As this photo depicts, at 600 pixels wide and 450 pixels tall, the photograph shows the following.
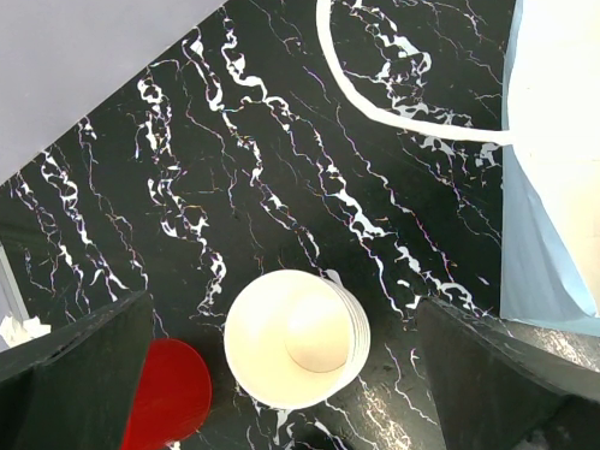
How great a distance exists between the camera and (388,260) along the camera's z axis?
17.39 inches

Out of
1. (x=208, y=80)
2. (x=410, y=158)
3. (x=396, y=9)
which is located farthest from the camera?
(x=208, y=80)

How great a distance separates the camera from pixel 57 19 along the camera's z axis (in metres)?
0.453

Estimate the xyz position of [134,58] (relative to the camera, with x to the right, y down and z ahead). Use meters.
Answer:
(-0.192, -0.193, 0.545)

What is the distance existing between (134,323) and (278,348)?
0.249m

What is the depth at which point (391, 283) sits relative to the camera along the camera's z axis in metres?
0.437

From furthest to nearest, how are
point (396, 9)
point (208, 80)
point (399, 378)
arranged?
point (208, 80) > point (396, 9) > point (399, 378)

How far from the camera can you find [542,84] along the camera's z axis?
430 mm

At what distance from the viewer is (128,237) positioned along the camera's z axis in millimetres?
531

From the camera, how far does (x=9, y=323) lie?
0.298 meters

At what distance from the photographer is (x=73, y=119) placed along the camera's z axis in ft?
1.882

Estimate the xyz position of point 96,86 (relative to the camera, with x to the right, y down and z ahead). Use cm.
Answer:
(-23.9, -16.3, 55.0)

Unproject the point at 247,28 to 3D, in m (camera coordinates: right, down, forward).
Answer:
(-0.059, -0.220, 0.532)

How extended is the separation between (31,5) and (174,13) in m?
0.147

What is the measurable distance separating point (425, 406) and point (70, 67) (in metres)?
0.499

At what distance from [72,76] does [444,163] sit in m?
0.409

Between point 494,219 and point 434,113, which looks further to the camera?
point 434,113

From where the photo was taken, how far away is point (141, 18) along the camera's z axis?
1.655 ft

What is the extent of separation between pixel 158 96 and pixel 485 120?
360mm

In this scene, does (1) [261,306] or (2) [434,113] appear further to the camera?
(2) [434,113]

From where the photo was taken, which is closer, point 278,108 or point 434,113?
point 434,113

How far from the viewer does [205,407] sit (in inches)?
17.91

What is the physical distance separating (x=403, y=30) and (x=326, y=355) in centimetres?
32.7
